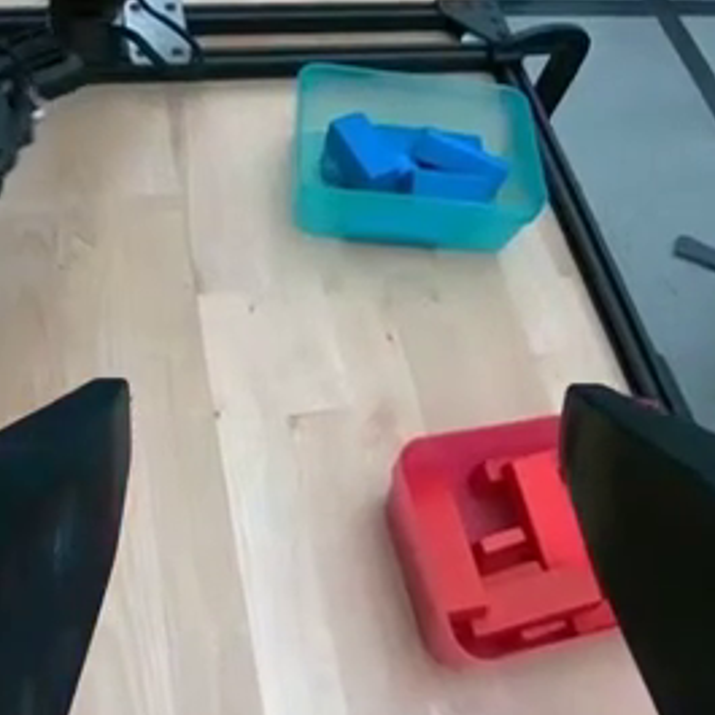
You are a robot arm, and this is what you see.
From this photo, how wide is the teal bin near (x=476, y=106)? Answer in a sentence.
The true width of the teal bin near (x=476, y=106) is 19.4 cm.
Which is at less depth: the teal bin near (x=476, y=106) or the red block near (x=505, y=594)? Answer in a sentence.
The nearer to the camera, of the teal bin near (x=476, y=106) and the red block near (x=505, y=594), is the red block.
